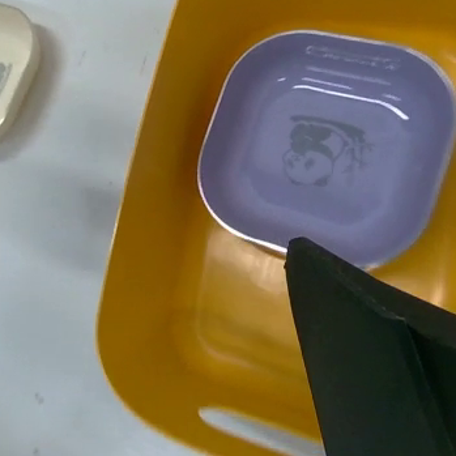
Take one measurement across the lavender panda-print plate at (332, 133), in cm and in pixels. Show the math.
Physical size ≈ 14.5 cm
Opposite edges: (215, 110), (441, 180)
Apparent size = √((441 − 215)² + (180 − 110)²) = 237 px
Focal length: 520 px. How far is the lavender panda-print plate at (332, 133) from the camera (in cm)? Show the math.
Distance from the camera = focal length × physical size ÷ apparent size = 520 × 14.5 ÷ 237 = 31.8 cm
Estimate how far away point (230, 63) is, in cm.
37.9
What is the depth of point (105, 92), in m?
0.461
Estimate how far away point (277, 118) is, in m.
0.363
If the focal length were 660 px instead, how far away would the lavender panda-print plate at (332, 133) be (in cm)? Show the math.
Distance from the camera = focal length × physical size ÷ apparent size = 660 × 14.5 ÷ 237 = 40.4 cm
